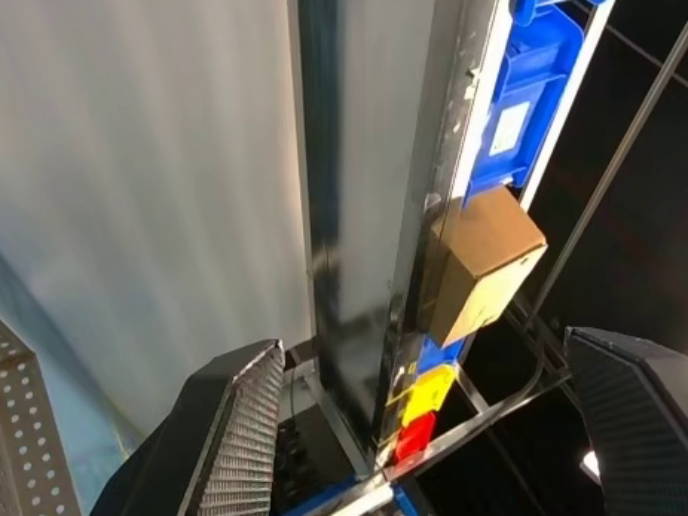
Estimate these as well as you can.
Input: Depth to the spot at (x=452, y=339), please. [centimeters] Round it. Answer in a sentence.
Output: Relative to the camera, the spot at (x=452, y=339) sits at a depth of 84 cm.
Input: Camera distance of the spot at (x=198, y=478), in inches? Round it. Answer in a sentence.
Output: The spot at (x=198, y=478) has a depth from the camera of 3 in.
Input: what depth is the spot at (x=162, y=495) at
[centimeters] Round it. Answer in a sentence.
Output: Measured from the camera, the spot at (x=162, y=495) is 7 cm away.
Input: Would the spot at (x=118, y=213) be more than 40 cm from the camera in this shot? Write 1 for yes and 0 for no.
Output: 1
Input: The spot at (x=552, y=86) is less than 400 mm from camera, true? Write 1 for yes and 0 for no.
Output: 0
